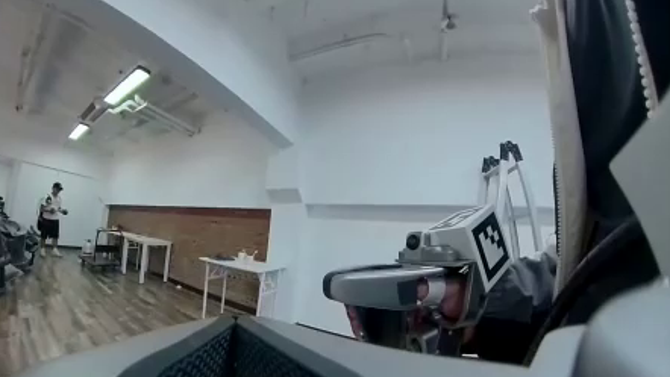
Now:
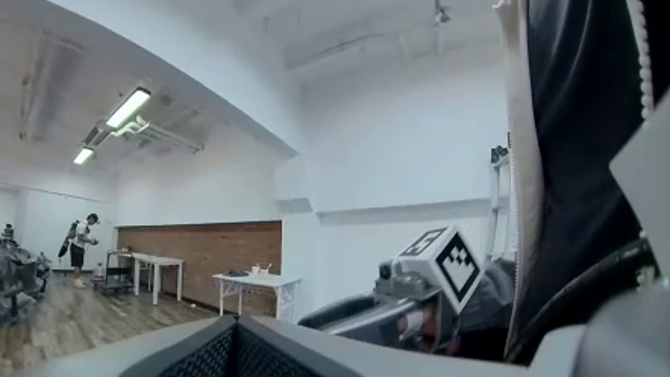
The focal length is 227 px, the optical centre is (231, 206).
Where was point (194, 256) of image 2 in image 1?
[183, 239]
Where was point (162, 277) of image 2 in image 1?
[150, 257]
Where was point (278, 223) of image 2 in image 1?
[267, 211]
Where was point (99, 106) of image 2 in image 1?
[97, 82]
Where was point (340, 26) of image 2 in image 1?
[346, 22]
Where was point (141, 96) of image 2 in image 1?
[141, 74]
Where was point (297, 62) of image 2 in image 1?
[300, 54]
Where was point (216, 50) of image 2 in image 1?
[218, 35]
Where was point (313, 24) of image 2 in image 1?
[319, 18]
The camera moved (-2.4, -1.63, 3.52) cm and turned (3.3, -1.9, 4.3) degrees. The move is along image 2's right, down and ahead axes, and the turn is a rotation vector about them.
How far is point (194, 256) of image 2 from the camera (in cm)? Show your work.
In image 1: (183, 239)
Lens distortion: small
With the camera's turn undone = (183, 239) rotated by (-3.3, 1.9, -4.3) degrees = (193, 255)
Disparity in x = 193 - 194 = -1 px, too small to triangulate
Depth ≈ 392.2 cm
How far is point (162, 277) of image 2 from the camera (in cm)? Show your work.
In image 1: (150, 257)
Lens distortion: small
With the camera's turn undone = (150, 257) rotated by (-3.3, 1.9, -4.3) degrees = (162, 276)
Disparity in y = 276 - 277 = -1 px, too small to triangulate
Depth ≈ 444.5 cm
